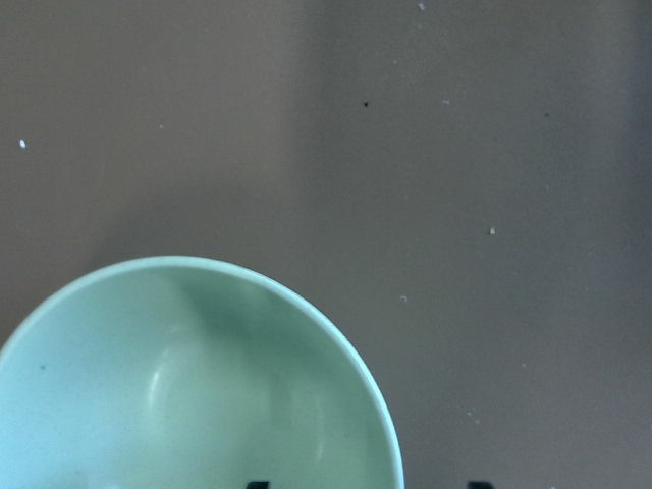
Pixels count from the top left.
What distance is point (133, 469) from the camera at?
Answer: 18.8 cm
Camera distance of point (16, 358)?
Answer: 15.3 cm
the depth at point (170, 341)?
Answer: 18.7 cm
What's the length of the vector from point (16, 358) to point (615, 124)?
Answer: 22.8 cm
